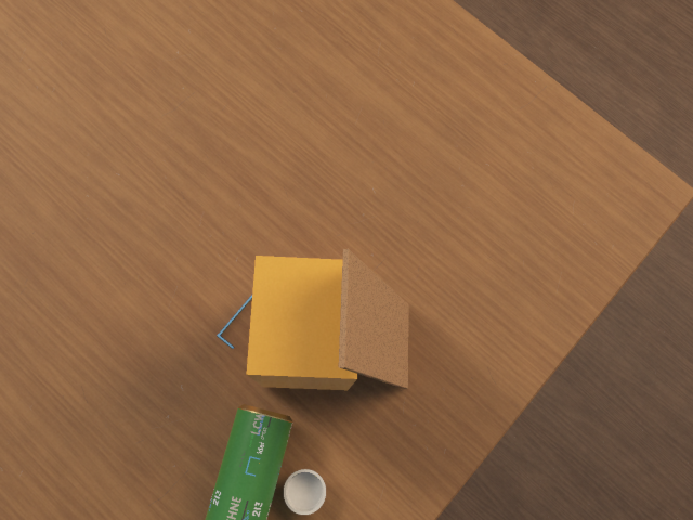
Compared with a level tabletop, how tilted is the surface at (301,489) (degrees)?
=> 0°
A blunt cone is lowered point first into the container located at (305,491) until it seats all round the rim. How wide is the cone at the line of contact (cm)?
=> 3.5 cm
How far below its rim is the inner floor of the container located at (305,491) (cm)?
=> 1.3 cm
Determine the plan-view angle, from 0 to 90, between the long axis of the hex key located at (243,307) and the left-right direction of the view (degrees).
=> 52°
